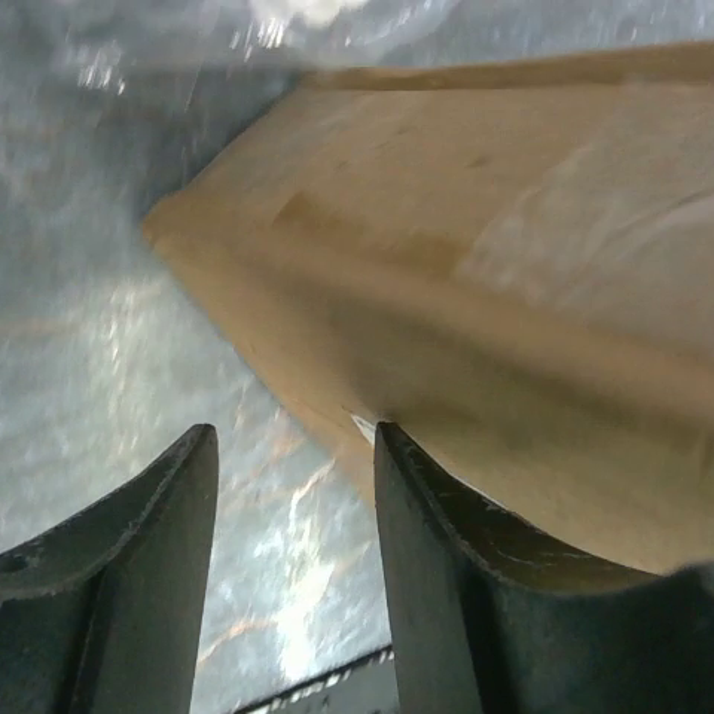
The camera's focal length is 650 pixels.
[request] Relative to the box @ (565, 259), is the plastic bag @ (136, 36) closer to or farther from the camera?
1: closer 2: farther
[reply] 2: farther
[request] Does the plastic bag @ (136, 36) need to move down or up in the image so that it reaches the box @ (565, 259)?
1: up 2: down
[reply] 2: down
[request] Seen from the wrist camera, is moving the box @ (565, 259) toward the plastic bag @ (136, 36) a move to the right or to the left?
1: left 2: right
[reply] 1: left
